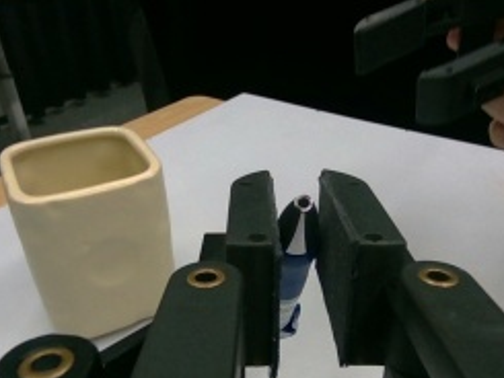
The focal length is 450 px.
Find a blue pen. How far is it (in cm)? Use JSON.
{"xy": [297, 218], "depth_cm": 8.8}
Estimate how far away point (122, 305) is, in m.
0.274
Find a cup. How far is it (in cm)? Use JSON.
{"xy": [83, 175], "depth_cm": 29.7}
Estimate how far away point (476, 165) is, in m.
0.488
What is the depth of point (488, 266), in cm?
34.6
